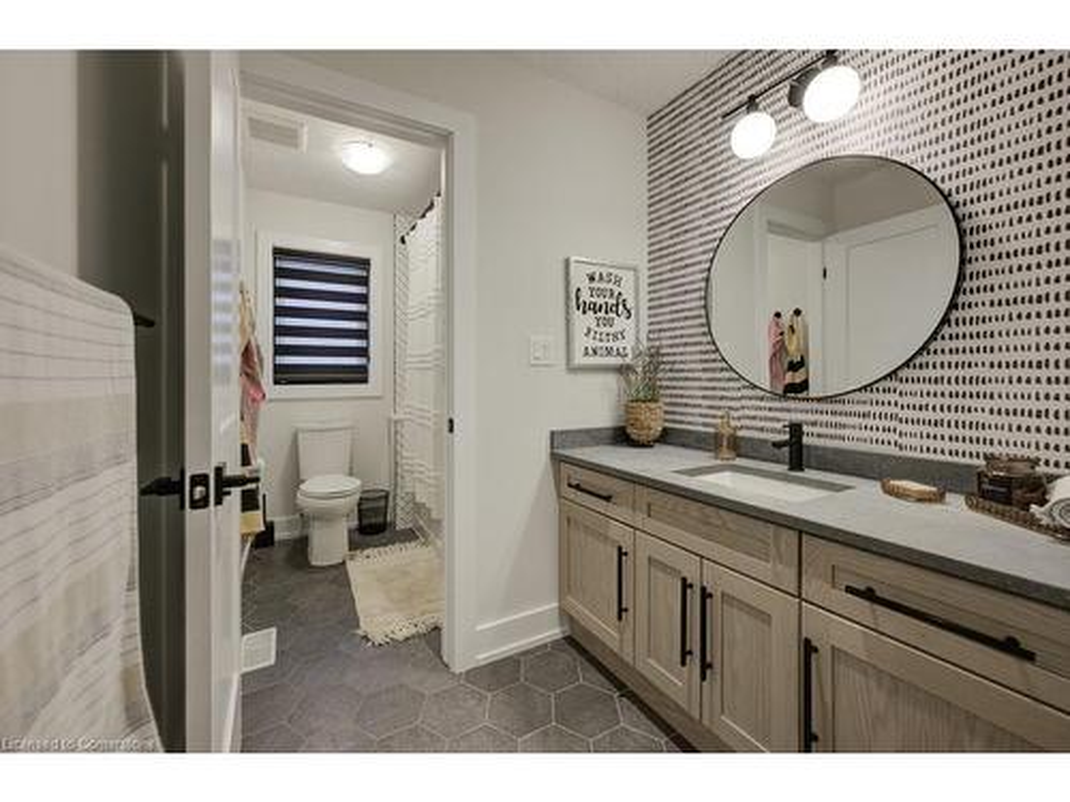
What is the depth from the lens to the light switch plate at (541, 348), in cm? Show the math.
Edges: (541, 334), (541, 366)
Physical span across the view ≈ 13.5 cm
Span in the image = 366 - 334 = 32 px
Focal length ≈ 440 px
Distance = focal length × physical span / span in the image = 440 × 13.5 / 32 = 185.6 cm
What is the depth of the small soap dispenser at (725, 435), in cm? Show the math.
Edges: (725, 411), (725, 460)
Physical span across the view ≈ 18.9 cm
Span in the image = 460 - 411 = 49 px
Distance = focal length × physical span / span in the image = 440 × 18.9 / 49 = 169.7 cm
